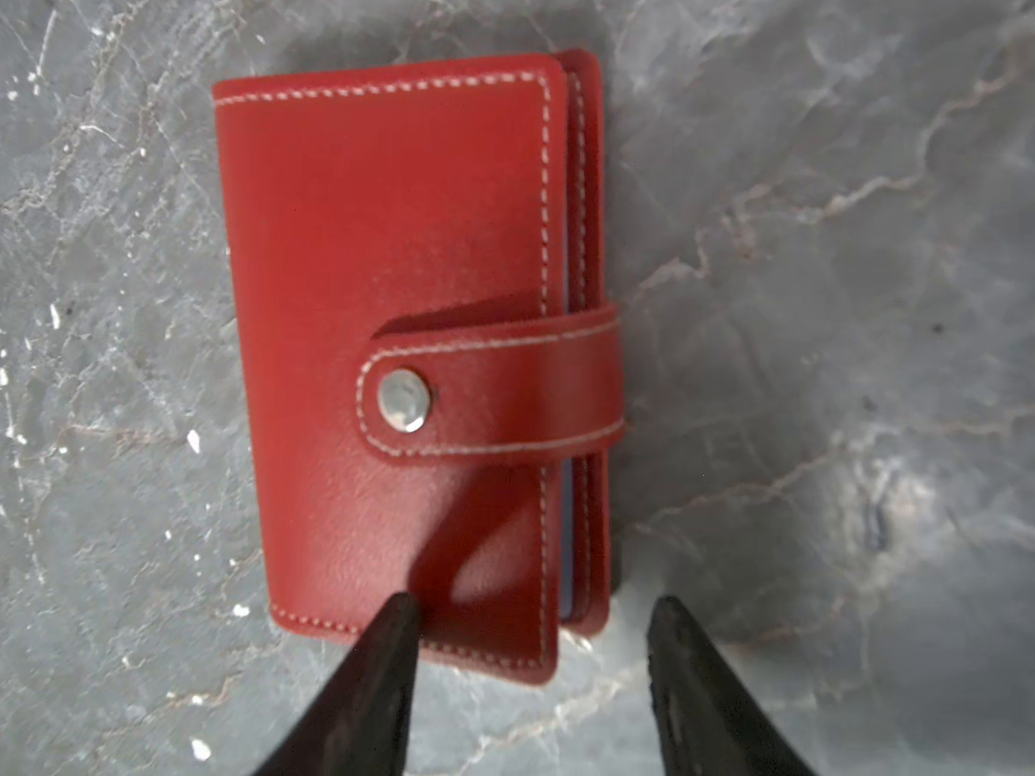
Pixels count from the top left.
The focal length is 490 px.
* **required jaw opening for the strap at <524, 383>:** 21 millimeters
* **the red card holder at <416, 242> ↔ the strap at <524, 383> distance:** 29 millimeters
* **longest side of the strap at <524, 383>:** 46 millimeters
